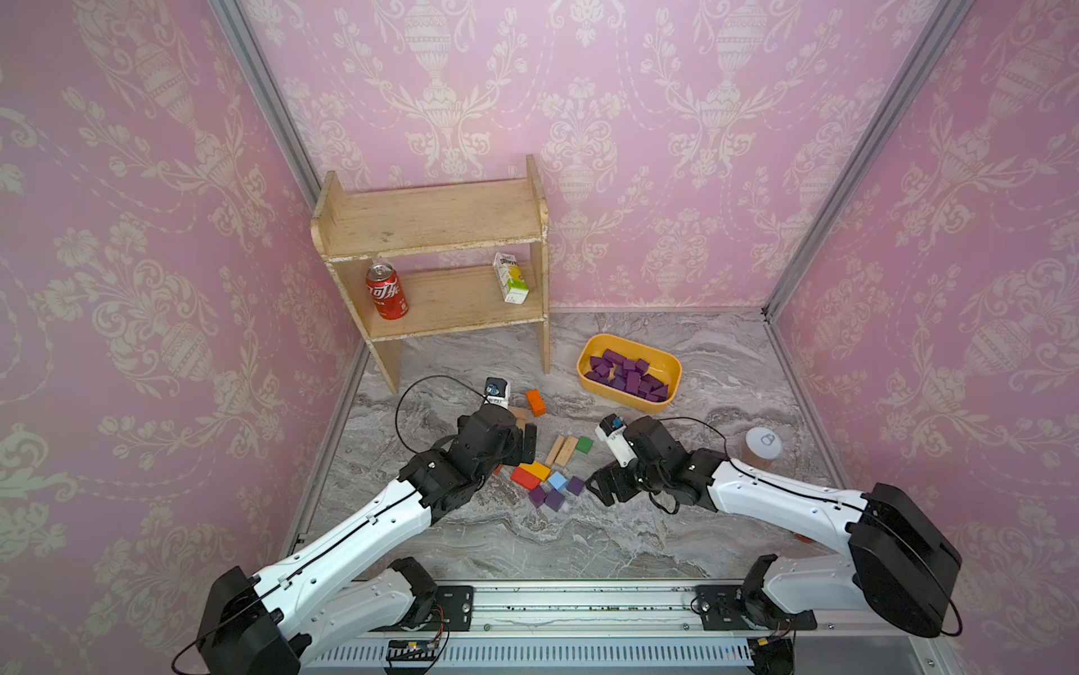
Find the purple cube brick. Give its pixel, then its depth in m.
(554, 499), 0.862 m
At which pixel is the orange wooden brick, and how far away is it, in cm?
(538, 408), 99.9 cm
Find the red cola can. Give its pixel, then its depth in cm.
(384, 286), 83.9 cm
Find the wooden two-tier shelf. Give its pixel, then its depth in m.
(421, 261), 1.133 m
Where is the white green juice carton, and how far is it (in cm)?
(513, 288), 90.6 cm
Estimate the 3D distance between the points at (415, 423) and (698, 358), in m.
0.747
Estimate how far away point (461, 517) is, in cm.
86.0
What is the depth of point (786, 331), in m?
1.208
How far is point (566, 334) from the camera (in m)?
1.182
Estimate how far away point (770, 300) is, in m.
1.234
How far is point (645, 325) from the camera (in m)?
1.198
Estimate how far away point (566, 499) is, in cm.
88.4
